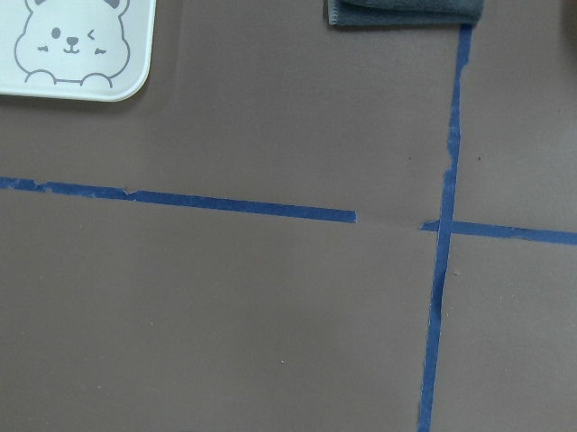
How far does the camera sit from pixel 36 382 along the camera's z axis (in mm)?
358

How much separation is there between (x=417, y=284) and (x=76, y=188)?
299 mm

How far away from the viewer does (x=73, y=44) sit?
0.358 metres

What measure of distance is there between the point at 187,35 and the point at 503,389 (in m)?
0.390

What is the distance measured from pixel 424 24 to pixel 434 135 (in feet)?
0.300

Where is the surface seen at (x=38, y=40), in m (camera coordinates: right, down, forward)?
(-0.218, -0.152, 0.360)

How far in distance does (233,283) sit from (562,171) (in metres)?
0.282

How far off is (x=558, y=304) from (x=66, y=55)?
458 millimetres

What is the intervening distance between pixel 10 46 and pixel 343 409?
1.382 feet

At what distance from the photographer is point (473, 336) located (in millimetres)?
335

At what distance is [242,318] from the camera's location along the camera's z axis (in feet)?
1.140

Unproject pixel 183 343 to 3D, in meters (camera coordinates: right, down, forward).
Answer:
(-0.089, 0.108, 0.350)

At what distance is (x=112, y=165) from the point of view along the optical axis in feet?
1.168

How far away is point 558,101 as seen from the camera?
13.13 inches

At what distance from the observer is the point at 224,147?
1.149ft

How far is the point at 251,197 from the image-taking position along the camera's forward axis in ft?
1.143

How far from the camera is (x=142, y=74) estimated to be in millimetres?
346

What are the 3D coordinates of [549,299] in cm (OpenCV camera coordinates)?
(20.8, 6.8, 33.2)
